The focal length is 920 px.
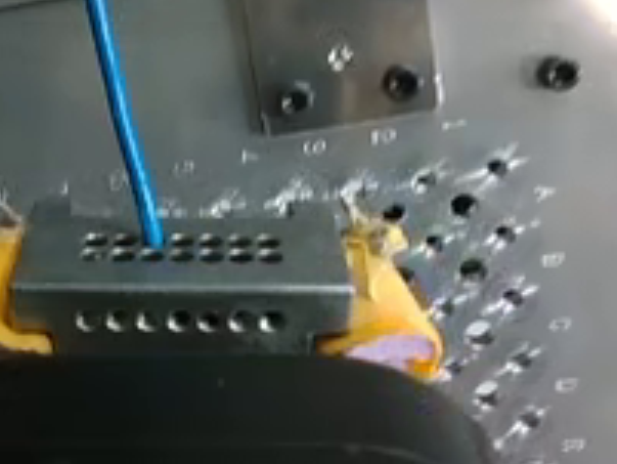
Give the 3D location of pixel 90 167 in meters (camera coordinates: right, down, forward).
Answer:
(-0.069, -0.020, 0.286)

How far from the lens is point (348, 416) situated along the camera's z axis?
8.3cm

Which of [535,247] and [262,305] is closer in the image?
[262,305]

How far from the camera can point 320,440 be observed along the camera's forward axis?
80 millimetres

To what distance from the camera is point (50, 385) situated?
0.083 meters

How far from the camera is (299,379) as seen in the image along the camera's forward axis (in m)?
0.087

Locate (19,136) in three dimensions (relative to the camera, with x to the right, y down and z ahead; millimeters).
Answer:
(-92, -30, 285)

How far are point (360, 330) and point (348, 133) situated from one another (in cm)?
18.0

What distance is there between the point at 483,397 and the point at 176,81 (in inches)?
5.75

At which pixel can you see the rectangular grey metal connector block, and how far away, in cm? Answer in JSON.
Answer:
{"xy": [176, 287], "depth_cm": 11.1}

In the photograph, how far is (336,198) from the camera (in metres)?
0.296

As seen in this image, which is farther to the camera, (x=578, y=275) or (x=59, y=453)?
(x=578, y=275)

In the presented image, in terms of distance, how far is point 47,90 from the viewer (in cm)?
28.3

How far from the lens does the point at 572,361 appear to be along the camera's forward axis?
0.313 metres

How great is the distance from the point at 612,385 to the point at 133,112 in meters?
0.178

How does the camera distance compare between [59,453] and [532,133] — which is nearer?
[59,453]

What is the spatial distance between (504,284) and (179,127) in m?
0.115

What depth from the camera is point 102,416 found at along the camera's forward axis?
3.16 inches
